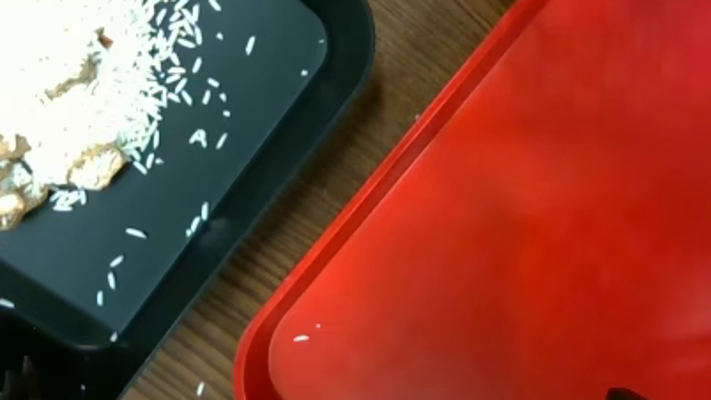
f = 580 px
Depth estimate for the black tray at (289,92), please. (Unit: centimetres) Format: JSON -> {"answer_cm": 21.6}
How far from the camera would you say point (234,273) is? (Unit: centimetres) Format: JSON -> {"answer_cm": 23.2}
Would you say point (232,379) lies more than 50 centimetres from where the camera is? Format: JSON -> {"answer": false}
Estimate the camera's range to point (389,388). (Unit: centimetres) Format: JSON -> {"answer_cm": 25.4}
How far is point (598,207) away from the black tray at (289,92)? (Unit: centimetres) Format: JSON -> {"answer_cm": 13.9}
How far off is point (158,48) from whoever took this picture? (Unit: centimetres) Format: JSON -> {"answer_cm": 20.4}
